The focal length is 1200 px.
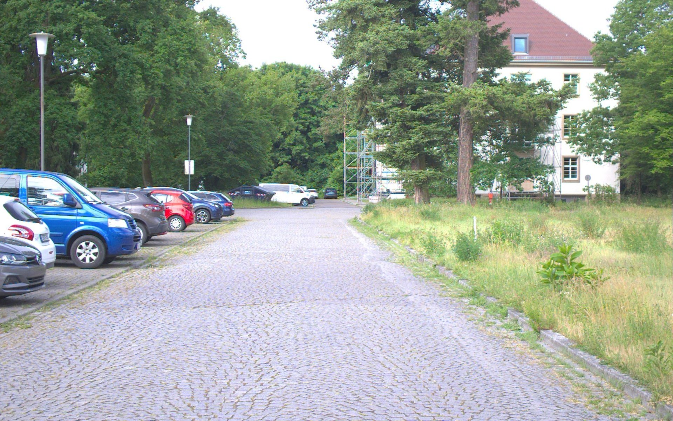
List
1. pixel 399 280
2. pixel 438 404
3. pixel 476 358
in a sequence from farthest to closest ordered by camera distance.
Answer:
pixel 399 280, pixel 476 358, pixel 438 404

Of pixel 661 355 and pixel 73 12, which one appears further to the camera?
pixel 73 12

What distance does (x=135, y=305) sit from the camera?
52.3 feet

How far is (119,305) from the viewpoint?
16.1 m

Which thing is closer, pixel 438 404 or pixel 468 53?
pixel 438 404

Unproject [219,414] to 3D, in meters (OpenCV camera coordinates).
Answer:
(-0.77, 1.38, 8.06)

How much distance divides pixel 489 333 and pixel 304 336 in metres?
2.27

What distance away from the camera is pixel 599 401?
9.01 metres

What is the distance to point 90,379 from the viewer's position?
31.6 ft

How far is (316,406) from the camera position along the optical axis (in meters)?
8.27

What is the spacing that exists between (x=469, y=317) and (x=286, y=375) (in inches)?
218

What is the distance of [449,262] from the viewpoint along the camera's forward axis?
23.6 m

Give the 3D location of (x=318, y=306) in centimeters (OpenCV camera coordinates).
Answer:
(-21, 128, 1543)

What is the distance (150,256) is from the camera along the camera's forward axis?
28.2 m

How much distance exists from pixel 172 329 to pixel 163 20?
6181 centimetres

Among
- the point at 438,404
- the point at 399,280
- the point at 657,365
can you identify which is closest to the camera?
the point at 438,404

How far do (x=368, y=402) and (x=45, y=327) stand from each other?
6511 mm

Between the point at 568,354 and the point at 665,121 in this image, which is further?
the point at 665,121

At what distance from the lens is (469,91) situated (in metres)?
60.2

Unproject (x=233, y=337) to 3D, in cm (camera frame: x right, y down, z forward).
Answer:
(-102, 133, 1226)

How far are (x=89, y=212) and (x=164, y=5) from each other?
5227 centimetres

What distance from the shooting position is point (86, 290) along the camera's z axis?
61.8 feet

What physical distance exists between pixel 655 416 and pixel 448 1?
63.4 metres
